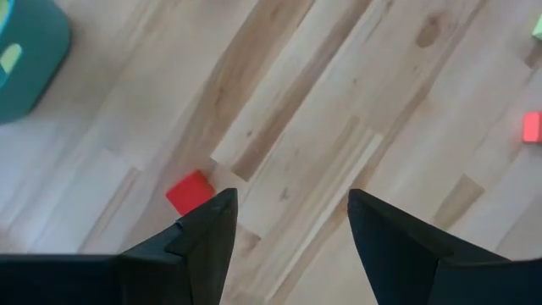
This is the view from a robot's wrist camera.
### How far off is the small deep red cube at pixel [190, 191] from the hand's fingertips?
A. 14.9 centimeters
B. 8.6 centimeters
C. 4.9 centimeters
A. 14.9 centimeters

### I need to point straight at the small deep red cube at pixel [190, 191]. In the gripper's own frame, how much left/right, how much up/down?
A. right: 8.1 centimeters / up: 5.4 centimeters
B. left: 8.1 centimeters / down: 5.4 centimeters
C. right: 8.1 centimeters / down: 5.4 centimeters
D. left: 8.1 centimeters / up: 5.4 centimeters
B. left: 8.1 centimeters / down: 5.4 centimeters

